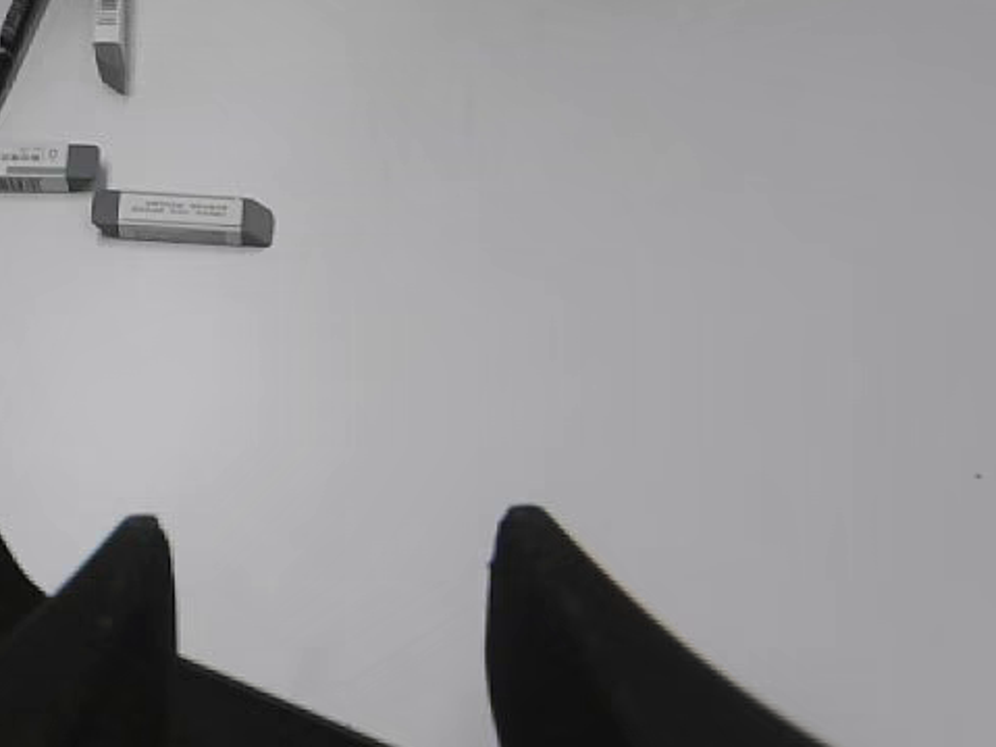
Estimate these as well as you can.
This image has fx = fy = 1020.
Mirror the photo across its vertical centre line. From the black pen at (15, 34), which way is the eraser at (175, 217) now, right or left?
left

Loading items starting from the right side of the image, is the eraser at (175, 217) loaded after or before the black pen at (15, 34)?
before

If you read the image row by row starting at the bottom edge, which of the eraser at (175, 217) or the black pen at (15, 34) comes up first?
the eraser

